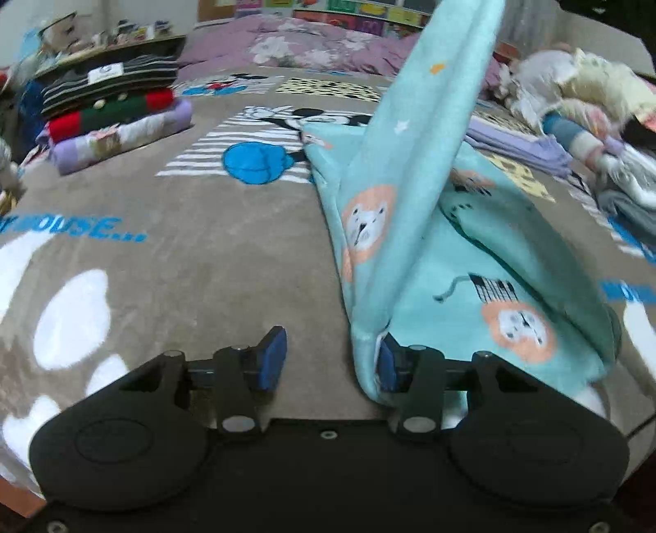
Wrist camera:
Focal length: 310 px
Q: Taking 30 centimetres as the threshold, is the spot at (x=544, y=356) beyond it from the camera?
[a] Yes
[b] No
A: [b]
Q: Judging from the image, how far is the spot at (x=378, y=25) from the spot at (x=578, y=199)?
[a] 69 centimetres
[b] 151 centimetres
[c] 32 centimetres
A: [b]
Q: Where along the depth axis is the spot at (x=252, y=415), counting from the camera?
[a] 13 centimetres
[b] 54 centimetres
[c] 26 centimetres
[d] 6 centimetres
A: [d]
Q: If you stretched a string from the spot at (x=349, y=15) straight to the spot at (x=539, y=340), how long would it be?
[a] 427 centimetres
[b] 178 centimetres
[c] 276 centimetres
[d] 115 centimetres
A: [b]
Q: which one closer to camera, the spot at (x=148, y=107) or the spot at (x=578, y=199)?
[a] the spot at (x=148, y=107)
[b] the spot at (x=578, y=199)
A: [a]
Q: Tell me if the spot at (x=539, y=340) is beyond 40 centimetres from the camera.
[a] No
[b] Yes
A: [a]
